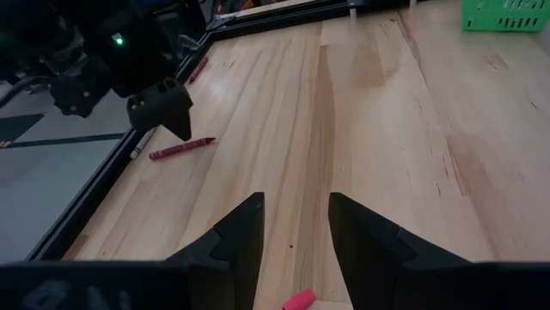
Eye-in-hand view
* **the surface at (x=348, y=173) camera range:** 11 inches
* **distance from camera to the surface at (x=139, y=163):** 15 inches
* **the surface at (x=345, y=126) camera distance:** 13 inches
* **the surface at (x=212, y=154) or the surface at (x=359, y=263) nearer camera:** the surface at (x=359, y=263)
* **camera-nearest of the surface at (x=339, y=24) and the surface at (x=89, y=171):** the surface at (x=339, y=24)
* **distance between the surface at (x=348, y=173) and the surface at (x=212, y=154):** 7 inches
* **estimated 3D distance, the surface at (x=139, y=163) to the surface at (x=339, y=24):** 17 inches
